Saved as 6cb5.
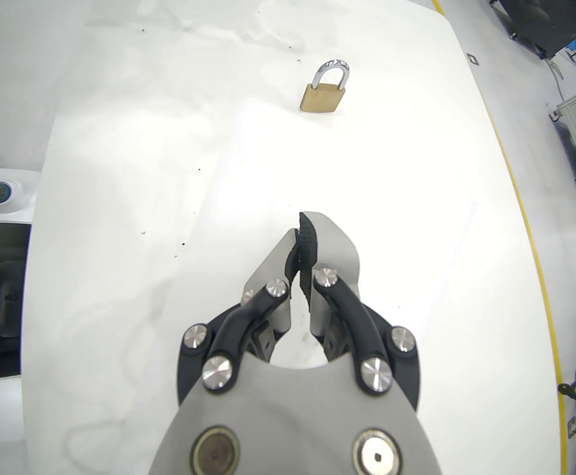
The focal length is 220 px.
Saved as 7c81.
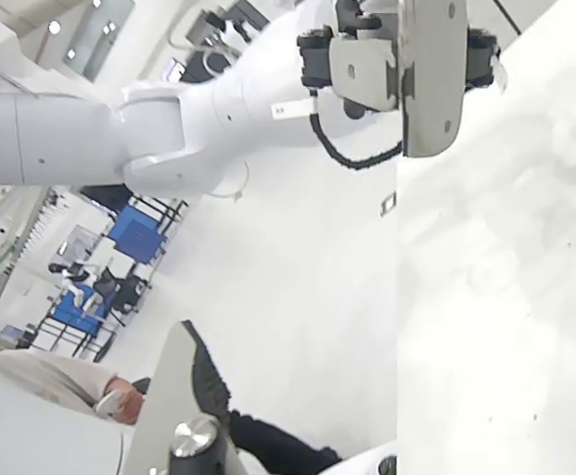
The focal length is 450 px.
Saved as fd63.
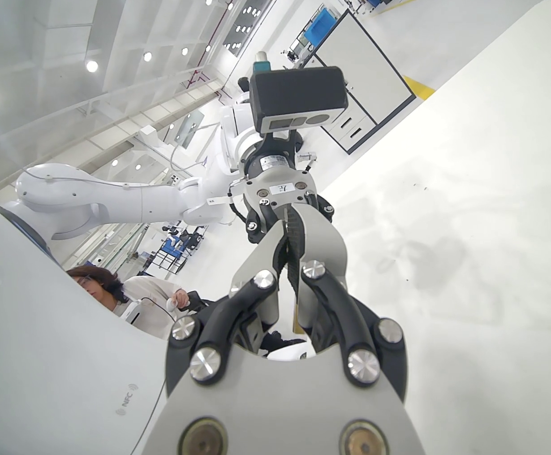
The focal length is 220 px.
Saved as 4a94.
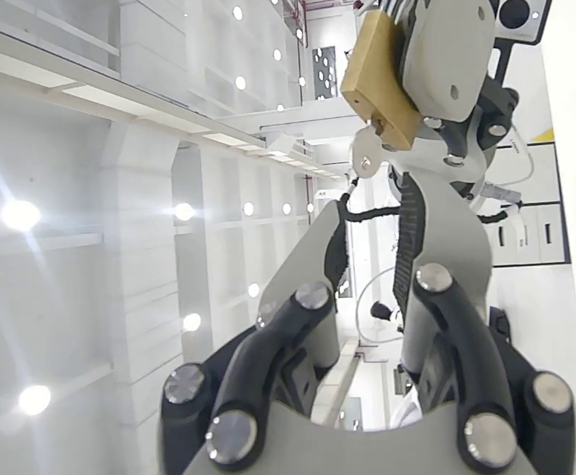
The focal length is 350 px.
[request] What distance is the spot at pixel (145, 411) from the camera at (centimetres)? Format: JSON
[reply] {"result_cm": 358.3}
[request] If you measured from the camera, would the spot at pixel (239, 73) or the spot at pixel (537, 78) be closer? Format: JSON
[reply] {"result": "spot at pixel (537, 78)"}
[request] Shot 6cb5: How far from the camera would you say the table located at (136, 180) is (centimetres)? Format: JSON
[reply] {"result_cm": 19.2}
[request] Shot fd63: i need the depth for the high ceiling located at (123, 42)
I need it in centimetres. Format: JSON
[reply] {"result_cm": 320.5}
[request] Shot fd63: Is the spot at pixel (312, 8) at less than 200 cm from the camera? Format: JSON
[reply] {"result": false}
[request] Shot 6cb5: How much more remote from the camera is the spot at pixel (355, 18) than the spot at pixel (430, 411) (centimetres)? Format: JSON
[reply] {"result_cm": 13.3}
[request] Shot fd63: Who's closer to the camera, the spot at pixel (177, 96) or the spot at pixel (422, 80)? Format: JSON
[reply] {"result": "spot at pixel (422, 80)"}
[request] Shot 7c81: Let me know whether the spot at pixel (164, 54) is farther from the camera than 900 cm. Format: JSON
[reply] {"result": false}
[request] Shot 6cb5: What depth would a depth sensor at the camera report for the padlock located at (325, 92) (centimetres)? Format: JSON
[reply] {"result_cm": 23.7}
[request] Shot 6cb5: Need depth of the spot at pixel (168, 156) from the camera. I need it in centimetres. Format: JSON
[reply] {"result_cm": 20.5}
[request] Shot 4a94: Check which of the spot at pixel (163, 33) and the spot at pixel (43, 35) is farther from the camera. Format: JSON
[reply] {"result": "spot at pixel (163, 33)"}
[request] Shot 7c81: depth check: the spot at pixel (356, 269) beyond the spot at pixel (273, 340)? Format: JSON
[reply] {"result": false}
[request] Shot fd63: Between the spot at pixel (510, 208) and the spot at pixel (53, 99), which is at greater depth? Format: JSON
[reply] {"result": "spot at pixel (53, 99)"}
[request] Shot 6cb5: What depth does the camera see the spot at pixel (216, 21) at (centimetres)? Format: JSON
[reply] {"result_cm": 26.6}
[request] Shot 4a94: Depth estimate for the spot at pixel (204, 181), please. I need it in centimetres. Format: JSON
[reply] {"result_cm": 446.3}
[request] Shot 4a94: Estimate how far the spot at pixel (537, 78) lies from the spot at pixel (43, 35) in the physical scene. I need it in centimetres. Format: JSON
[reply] {"result_cm": 378.4}
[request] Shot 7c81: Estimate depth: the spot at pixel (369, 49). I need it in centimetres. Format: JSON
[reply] {"result_cm": 16.1}
